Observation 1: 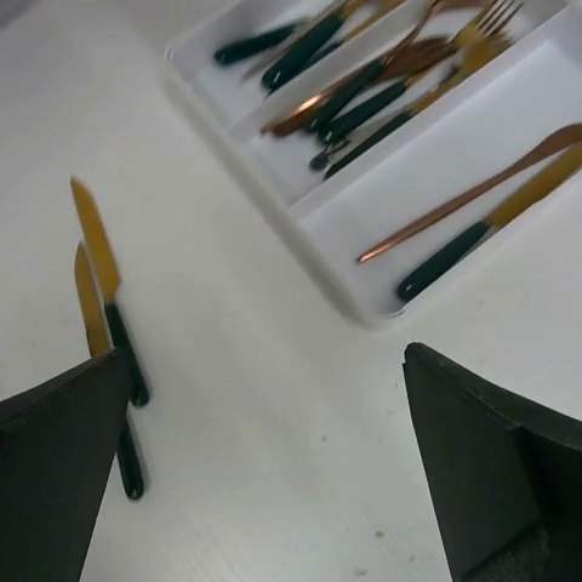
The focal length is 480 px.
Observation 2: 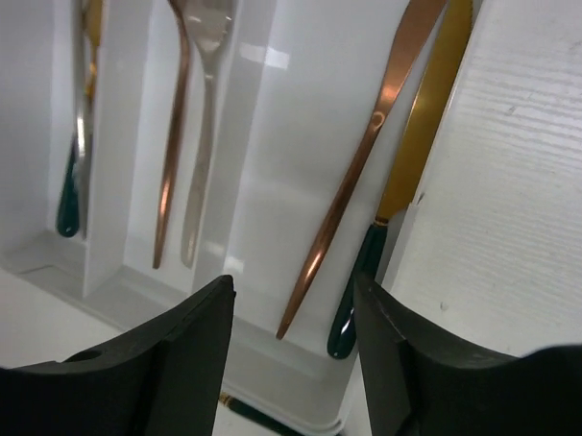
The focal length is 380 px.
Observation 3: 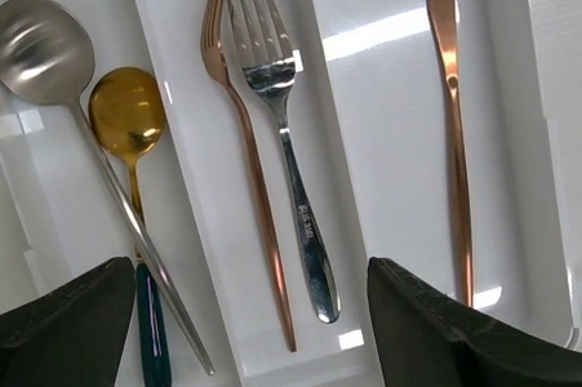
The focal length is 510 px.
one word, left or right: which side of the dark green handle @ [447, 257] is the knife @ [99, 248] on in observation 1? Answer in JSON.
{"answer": "left"}
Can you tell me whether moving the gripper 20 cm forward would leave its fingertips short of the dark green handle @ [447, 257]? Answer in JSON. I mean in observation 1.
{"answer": false}
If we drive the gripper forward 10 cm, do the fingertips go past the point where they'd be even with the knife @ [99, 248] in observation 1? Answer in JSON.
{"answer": false}
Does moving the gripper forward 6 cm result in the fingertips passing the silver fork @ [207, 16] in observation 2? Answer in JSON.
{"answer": false}
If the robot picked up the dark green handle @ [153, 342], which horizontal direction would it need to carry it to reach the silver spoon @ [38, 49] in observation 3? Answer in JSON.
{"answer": "left"}
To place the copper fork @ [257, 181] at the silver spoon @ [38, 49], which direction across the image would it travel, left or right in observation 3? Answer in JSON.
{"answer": "left"}
